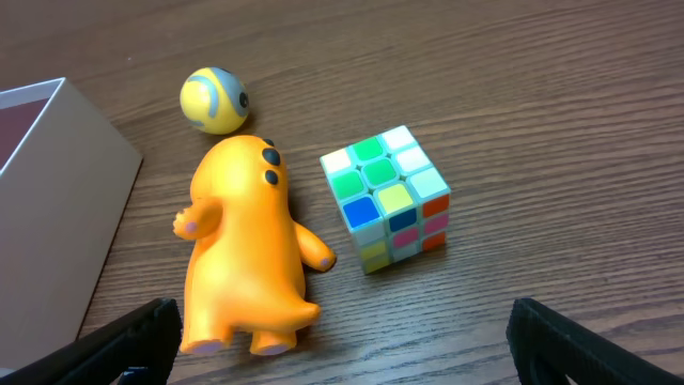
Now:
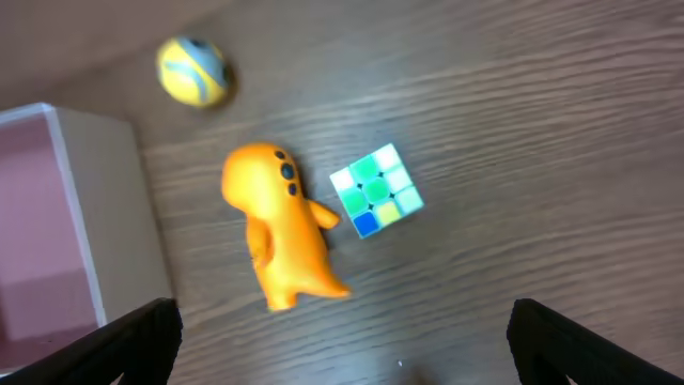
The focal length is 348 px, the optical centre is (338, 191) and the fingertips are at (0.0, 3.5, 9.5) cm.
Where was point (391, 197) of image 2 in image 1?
[401, 179]
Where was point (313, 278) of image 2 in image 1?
[262, 283]
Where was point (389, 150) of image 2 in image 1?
[401, 131]
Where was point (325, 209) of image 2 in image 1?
[317, 239]
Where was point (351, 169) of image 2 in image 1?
[349, 150]
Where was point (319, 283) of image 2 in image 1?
[268, 294]
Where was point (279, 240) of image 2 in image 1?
[232, 223]
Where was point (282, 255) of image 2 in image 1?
[230, 241]
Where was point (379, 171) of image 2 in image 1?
[386, 152]
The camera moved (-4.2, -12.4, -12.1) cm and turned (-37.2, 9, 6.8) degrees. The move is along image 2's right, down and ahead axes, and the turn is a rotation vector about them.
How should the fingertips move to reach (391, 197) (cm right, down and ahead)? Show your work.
Match in image 1: (401, 179)
Lens distortion: small
Without the rotation = (401, 179) rotated by (37.2, -9, -6.8) degrees = (335, -97)
Parallax in y = -97 − 197 = -294 px
Pixels from centre = -97 − 191 = -288 px
Depth = (focal length × move down − pixels from centre × move ahead) / parallax = (348 × (-12.4) − (-288) × (-12.1)) / (-294) = (-4315.2 − 3484.8) / (-294) = -7800 / (-294) = 26.5 cm
Right of the camera = (x − centre x) × depth / focal length = (391 − 338) × 26.5 / 348 = 4.0 cm
Down from the camera = (y − centre y) × depth / focal length = (197 − 191) × 26.5 / 348 = 0.5 cm
From the fingertips = (right, down, depth) − fingertips = (4.0, 0.5, 26.5) − (0.0, 3.5, 9.5) = (4.0, -3.0, 17.0) cm
Would closing now pinch that exact spot? no
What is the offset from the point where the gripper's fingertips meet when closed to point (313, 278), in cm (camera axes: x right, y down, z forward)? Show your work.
Match in image 1: (262, 283)
Lens distortion: small
Without the rotation = (262, 283) rotated by (37.2, -9, -6.8) degrees = (194, 60)
Parallax in y = 60 − 278 = -218 px
Pixels from centre = 60 − 191 = -131 px
Depth = (focal length × move down − pixels from centre × move ahead) / parallax = (348 × (-12.4) − (-131) × (-12.1)) / (-218) = (-4315.2 − 1585.1) / (-218) = -5900.3 / (-218) = 27.1 cm
Right of the camera = (x − centre x) × depth / focal length = (313 − 338) × 27.1 / 348 = -1.9 cm
Down from the camera = (y − centre y) × depth / focal length = (278 − 191) × 27.1 / 348 = 6.8 cm
From the fingertips = (right, down, depth) − fingertips = (-1.9, 6.8, 27.1) − (0.0, 3.5, 9.5) = (-1.9, 3.3, 17.6) cm
Would closing now pinch that exact spot? no
